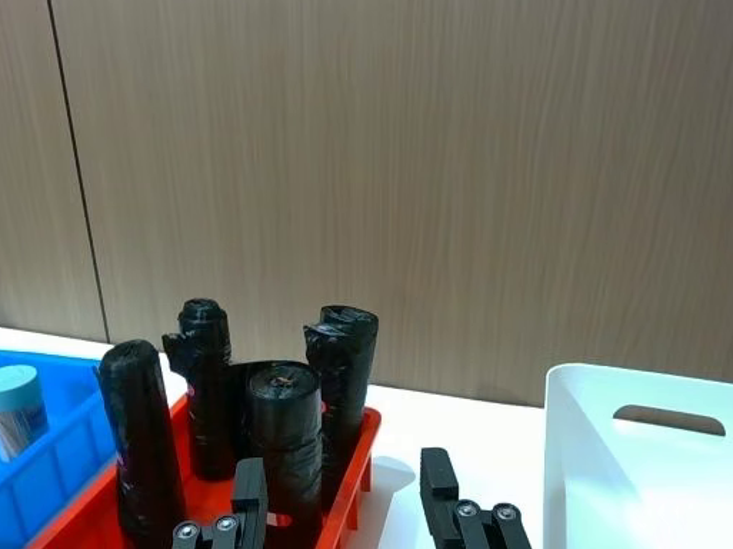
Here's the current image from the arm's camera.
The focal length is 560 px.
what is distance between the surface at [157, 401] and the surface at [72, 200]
431 mm
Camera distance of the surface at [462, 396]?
633 mm
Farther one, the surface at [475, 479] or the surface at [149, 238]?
the surface at [149, 238]
